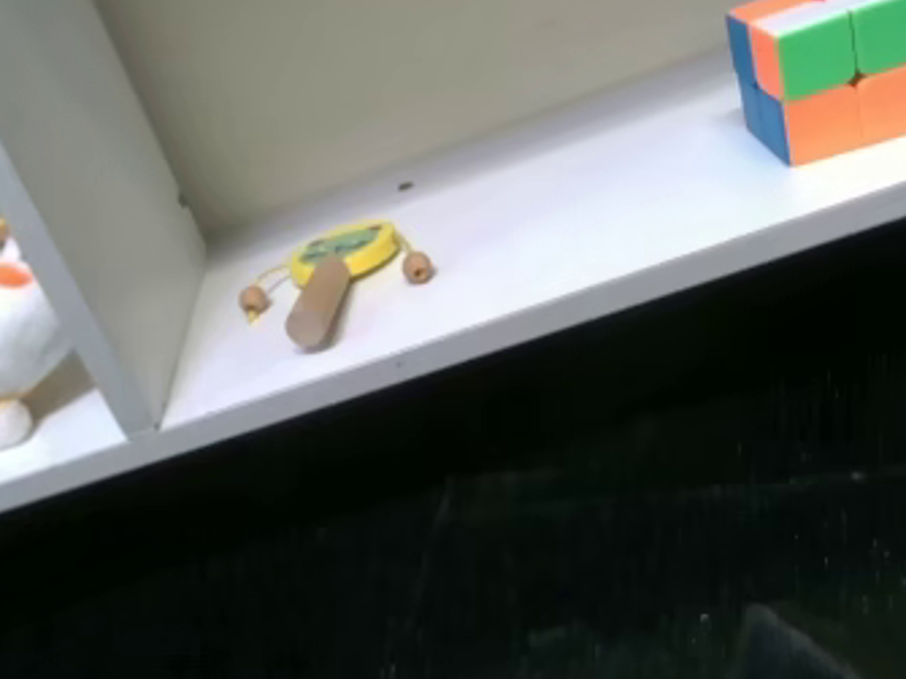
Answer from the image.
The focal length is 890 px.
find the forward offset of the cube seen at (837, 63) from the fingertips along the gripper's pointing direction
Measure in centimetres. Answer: 24.2
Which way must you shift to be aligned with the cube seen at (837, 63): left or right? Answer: right
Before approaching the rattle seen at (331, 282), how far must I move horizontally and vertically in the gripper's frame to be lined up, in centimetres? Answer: 0.5 to the left / 8.1 down
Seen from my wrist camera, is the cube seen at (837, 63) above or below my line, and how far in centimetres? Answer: 1.1 up
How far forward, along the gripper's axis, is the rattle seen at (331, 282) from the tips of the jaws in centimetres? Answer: 25.5
